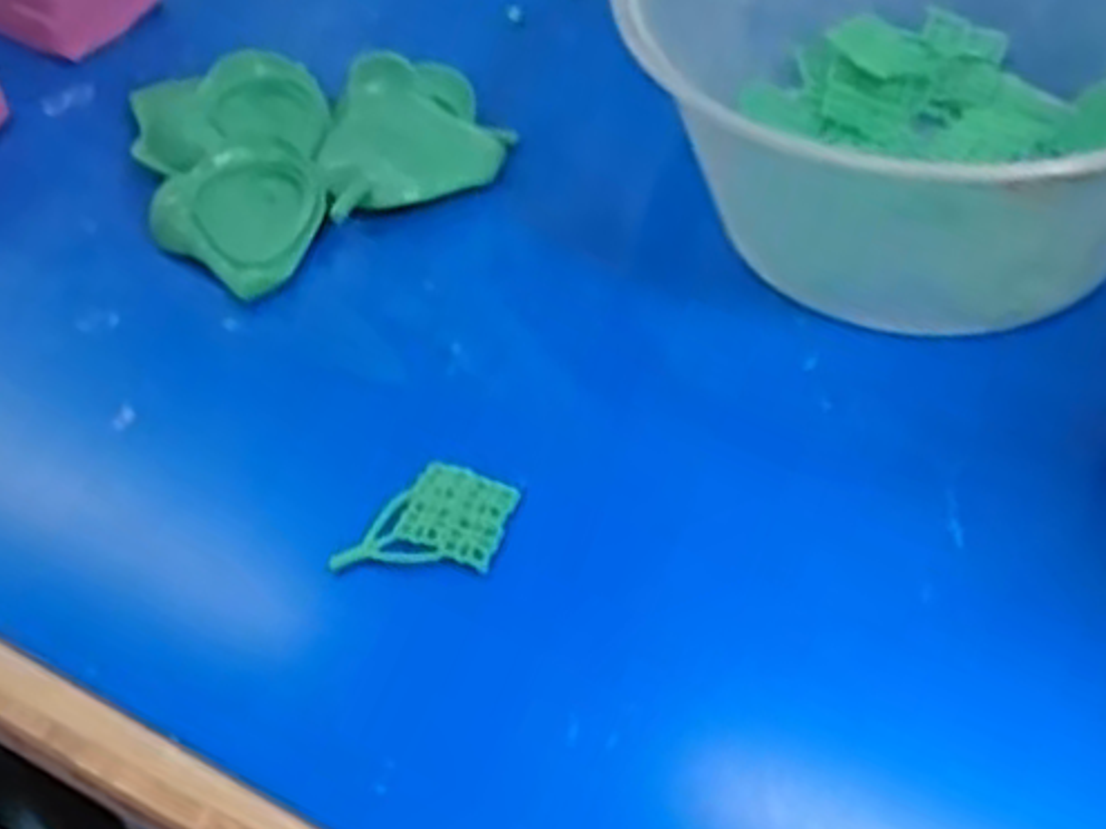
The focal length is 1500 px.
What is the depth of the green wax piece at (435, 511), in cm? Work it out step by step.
Opposite edges: (331, 557), (494, 558)
Physical size: about 4.0 cm
Apparent size = sqrt((494 - 331)^2 + (558 - 557)^2) = 163 px
Distance = focal length * physical size / apparent size = 1500 * 4.0 / 163 = 36.8 cm
